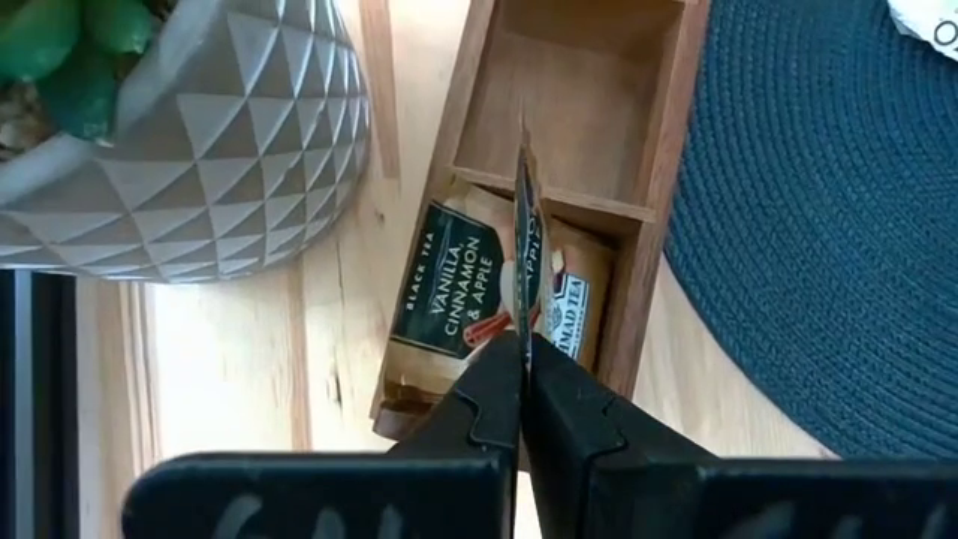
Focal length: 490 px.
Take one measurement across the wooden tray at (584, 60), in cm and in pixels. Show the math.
Actual span ~ 8.0 cm
Edge pixels: (434, 152), (670, 199)
Apparent span = sqrt((670 - 434)**2 + (199 - 152)**2) = 241 px
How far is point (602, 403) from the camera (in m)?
0.072
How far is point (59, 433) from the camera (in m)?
0.188
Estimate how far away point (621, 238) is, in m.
0.169
